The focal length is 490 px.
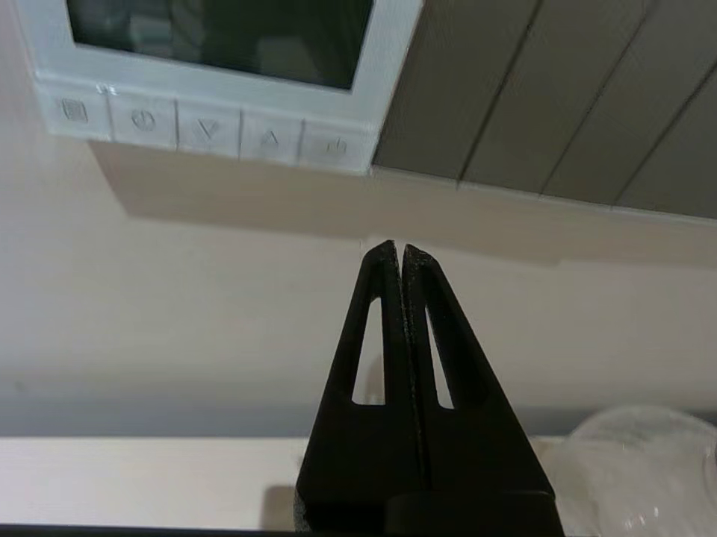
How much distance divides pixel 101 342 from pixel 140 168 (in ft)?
0.344

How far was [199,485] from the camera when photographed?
0.232m

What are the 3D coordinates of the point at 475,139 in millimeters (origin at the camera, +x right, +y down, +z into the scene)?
(33, -37, 139)

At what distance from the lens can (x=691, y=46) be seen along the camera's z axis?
0.410 feet

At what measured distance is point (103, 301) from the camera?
0.199m

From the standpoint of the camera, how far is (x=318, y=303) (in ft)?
0.698

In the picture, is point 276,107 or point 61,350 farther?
point 61,350

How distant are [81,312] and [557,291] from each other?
210 millimetres

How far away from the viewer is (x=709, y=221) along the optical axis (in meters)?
0.177

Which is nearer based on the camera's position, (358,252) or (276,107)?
(276,107)

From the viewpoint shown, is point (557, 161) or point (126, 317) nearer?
point (557, 161)

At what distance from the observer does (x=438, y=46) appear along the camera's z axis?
0.120 m

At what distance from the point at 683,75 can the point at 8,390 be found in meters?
0.311

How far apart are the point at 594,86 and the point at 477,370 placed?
91 millimetres

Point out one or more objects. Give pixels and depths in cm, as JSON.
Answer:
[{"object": "buttons", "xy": [207, 130], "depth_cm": 12.7}]

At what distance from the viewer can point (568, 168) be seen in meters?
0.149

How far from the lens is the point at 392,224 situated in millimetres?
182

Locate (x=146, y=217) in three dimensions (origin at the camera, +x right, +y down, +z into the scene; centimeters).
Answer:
(-7.4, -1.8, 16.9)
